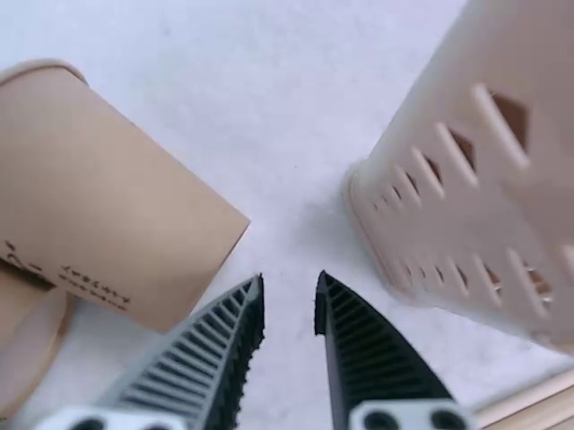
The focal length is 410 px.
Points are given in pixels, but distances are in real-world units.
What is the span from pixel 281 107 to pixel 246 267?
0.072 m

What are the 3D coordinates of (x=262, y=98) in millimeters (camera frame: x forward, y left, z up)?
(181, 7, 50)

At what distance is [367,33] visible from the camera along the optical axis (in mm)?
183

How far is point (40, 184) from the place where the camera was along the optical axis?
0.118 metres

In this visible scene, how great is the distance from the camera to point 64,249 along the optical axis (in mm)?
123

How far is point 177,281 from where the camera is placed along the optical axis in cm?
12.5

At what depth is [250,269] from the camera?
6.93 inches

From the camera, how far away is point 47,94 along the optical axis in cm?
12.2

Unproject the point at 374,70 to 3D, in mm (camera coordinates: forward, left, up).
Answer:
(182, -43, 62)

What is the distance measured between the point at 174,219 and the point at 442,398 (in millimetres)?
87

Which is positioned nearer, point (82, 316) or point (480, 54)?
point (480, 54)

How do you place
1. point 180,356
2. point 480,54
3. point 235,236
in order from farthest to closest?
point 235,236 → point 180,356 → point 480,54

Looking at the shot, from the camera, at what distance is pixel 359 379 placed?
9.1 centimetres

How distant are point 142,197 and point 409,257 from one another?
0.090 meters

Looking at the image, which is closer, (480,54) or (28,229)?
(480,54)

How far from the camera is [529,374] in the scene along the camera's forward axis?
0.577 ft

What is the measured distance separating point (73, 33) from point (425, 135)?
0.165 m

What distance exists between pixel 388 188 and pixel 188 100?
10.1cm

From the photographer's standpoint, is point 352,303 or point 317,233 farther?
point 317,233

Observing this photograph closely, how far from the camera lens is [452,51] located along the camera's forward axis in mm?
73

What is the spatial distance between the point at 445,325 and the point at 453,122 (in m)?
0.122

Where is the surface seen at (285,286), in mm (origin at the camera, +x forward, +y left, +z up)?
(176, -3, -33)

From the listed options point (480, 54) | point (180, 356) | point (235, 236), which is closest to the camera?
point (480, 54)
